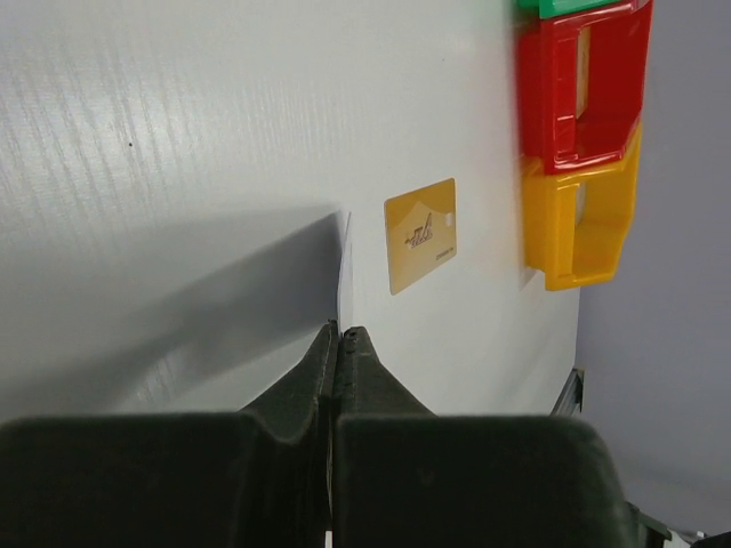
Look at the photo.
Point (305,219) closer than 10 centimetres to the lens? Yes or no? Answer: no
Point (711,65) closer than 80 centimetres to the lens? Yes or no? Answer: yes
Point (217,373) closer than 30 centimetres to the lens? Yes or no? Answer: yes
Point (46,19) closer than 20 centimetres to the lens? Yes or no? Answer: yes
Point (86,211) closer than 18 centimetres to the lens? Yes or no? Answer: yes
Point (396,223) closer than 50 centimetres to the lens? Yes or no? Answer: yes
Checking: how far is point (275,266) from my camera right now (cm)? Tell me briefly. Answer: Estimated at 17.6 centimetres.
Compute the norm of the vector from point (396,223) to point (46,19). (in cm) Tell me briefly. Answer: About 17.1 centimetres, straight-line.
